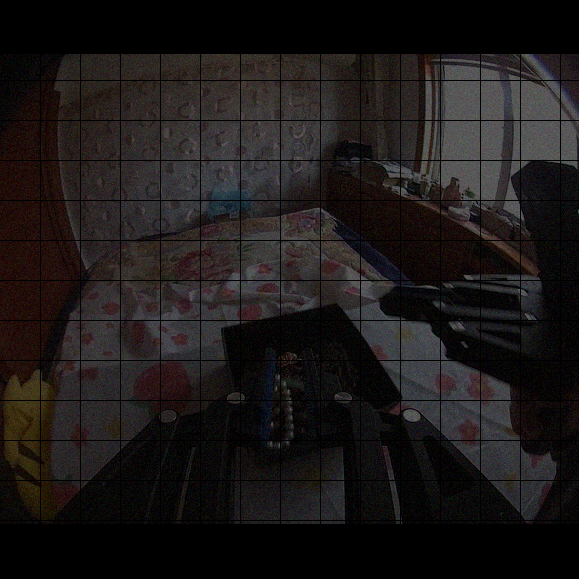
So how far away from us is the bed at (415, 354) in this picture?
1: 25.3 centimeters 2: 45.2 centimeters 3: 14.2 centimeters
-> 1
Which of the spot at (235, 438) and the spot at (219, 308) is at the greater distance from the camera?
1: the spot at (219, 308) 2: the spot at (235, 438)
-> 1
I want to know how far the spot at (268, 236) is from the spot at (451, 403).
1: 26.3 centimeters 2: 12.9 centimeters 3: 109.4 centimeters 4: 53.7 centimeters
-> 3
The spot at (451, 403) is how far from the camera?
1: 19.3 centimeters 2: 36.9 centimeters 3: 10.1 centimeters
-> 1
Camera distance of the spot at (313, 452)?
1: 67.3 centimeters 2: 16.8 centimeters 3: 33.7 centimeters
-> 2
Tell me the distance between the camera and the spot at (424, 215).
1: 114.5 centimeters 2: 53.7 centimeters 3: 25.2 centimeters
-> 1
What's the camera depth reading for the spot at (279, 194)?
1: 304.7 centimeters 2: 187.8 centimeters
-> 2
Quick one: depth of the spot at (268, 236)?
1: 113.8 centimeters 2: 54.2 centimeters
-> 1
